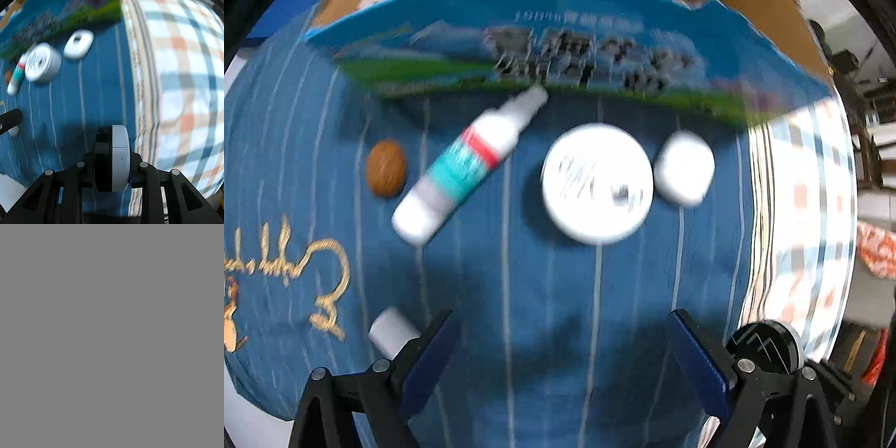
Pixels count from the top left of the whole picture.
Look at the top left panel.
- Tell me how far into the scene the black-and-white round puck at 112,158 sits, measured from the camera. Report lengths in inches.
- 3.0in
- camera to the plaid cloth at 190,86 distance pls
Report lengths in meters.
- 0.156m
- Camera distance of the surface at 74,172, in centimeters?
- 6.3cm
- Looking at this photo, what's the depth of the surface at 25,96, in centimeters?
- 18.9cm
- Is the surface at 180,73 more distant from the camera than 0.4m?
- No
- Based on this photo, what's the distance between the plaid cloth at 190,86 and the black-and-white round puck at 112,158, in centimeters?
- 18.9cm
